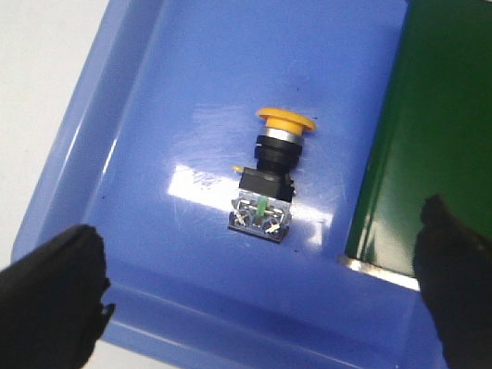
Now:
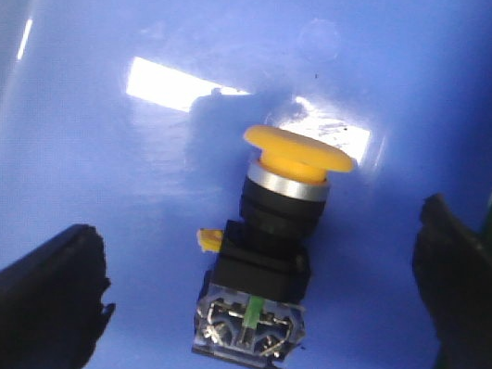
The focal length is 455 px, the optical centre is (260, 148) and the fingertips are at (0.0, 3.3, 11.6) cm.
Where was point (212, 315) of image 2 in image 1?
[239, 208]
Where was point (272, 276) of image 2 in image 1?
[272, 184]
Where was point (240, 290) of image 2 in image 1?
[254, 192]
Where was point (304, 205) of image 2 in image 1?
[290, 144]
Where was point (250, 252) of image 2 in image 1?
[260, 172]
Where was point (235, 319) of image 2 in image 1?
[252, 210]
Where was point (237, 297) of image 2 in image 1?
[253, 196]
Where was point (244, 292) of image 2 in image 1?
[256, 193]
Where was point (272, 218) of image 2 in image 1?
[272, 152]
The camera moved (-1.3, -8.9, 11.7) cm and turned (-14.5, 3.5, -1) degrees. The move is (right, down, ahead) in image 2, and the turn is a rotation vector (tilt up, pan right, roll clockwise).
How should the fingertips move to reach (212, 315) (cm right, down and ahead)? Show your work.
Same point in image 1: (239, 208)
Lens distortion: small
With the camera's turn undone = (239, 208) rotated by (14.5, -3.5, 1) degrees = (211, 92)
Parallax in y = 92 - 315 = -223 px
Pixels from centre = 92 - 148 = -56 px
Depth = (focal length · move down - pixels from centre · move ahead) / parallax = (455 · (-8.9) - (-56) · 11.7) / (-223) = (-4049.5 - (-655.2)) / (-223) = -3394.3 / (-223) = 15.2 cm
Right of the camera = (x - centre x) · depth / focal length = (212 - 260) · 15.2 / 455 = -1.6 cm
Down from the camera = (y - centre y) · depth / focal length = (315 - 148) · 15.2 / 455 = 5.6 cm
Offset = (right, down, depth) - fingertips = (-1.6, 5.6, 15.2) - (0.0, 3.3, 11.6) = (-1.6, 2.3, 3.6) cm
Between the fingers? no
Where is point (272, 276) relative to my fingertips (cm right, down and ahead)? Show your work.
Same point in image 1: (272, 184)
Lens distortion: small
With the camera's turn undone = (272, 184) rotated by (14.5, -3.5, 1) degrees = (244, 68)
Parallax in y = 68 - 276 = -208 px
Pixels from centre = 68 - 148 = -80 px
Depth = (focal length · move down - pixels from centre · move ahead) / parallax = (455 · (-8.9) - (-80) · 11.7) / (-208) = (-4049.5 - (-936)) / (-208) = -3113.5 / (-208) = 15.0 cm
Right of the camera = (x - centre x) · depth / focal length = (272 - 260) · 15.0 / 455 = 0.4 cm
Down from the camera = (y - centre y) · depth / focal length = (276 - 148) · 15.0 / 455 = 4.2 cm
Offset = (right, down, depth) - fingertips = (0.4, 4.2, 15.0) - (0.0, 3.3, 11.6) = (0.4, 0.9, 3.4) cm
Between the fingers? no
